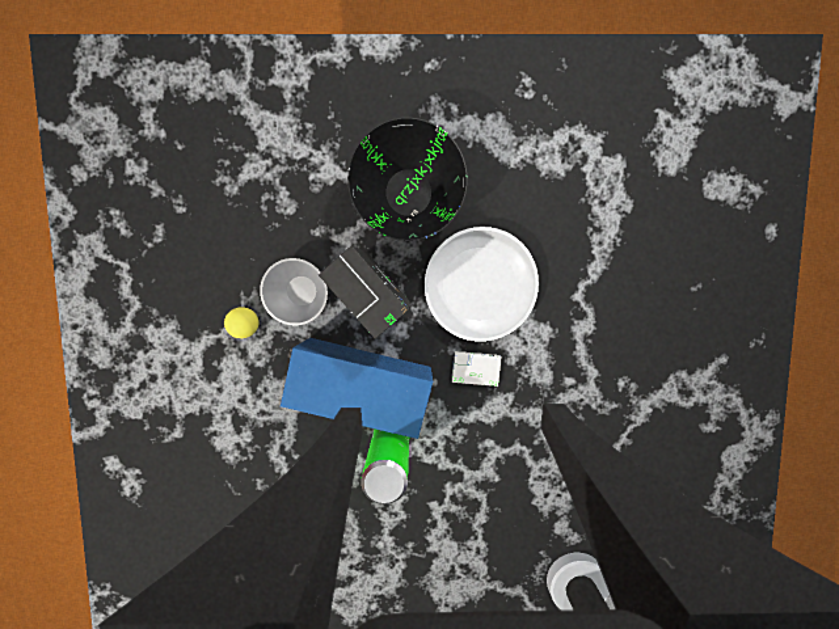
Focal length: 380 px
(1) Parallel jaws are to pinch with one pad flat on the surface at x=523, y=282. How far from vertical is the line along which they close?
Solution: 31°.
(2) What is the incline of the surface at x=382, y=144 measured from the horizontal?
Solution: 63°.
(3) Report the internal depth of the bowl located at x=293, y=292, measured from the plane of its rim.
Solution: 3 cm.
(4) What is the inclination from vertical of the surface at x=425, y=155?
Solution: 39°.
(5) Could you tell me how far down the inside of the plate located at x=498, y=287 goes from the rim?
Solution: 2 cm.
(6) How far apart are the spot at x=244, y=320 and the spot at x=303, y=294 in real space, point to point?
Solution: 8 cm.
